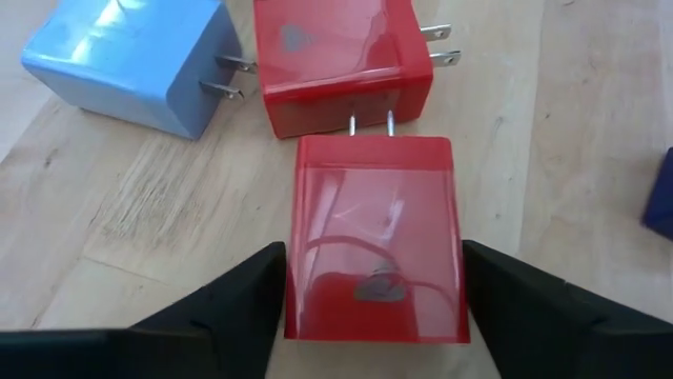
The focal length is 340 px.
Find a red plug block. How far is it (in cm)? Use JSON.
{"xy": [347, 62], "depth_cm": 10.8}
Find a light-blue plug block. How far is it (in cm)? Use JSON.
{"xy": [120, 54], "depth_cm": 11.1}
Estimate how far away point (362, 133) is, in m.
0.12
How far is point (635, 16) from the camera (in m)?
0.13
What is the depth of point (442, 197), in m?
0.09
